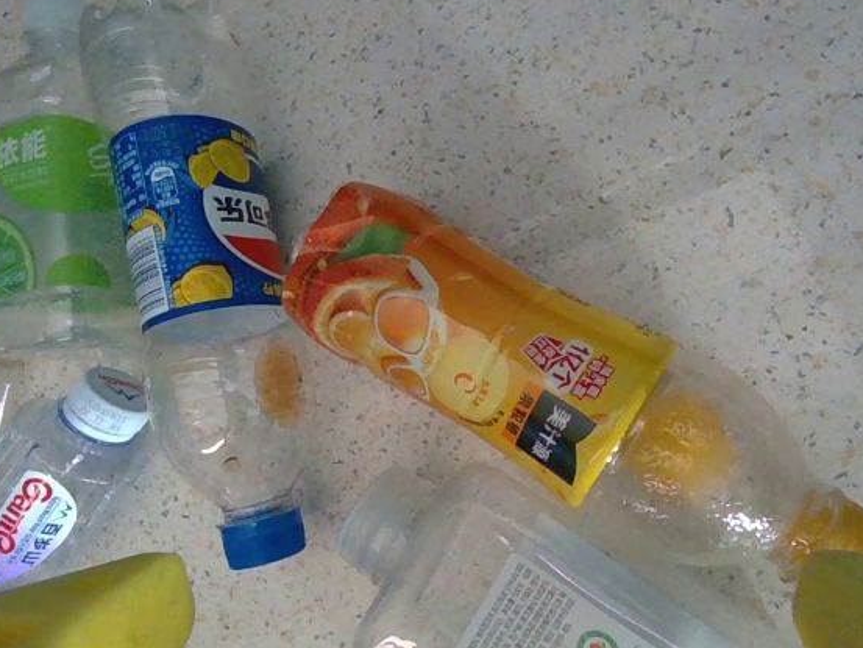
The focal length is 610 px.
Quick one: is the white label at 33,522 leftward of the tool tip? Answer yes or no.
yes

How much distance separates the camera from the white label at 33,522?
25.0 cm

How far does the hand need to go straight ahead to be even with the orange juice bottle at 671,459?
7.1 cm

Exercise: find the lateral displacement from the fingertips to the orange juice bottle at 671,459.
right by 5.1 cm

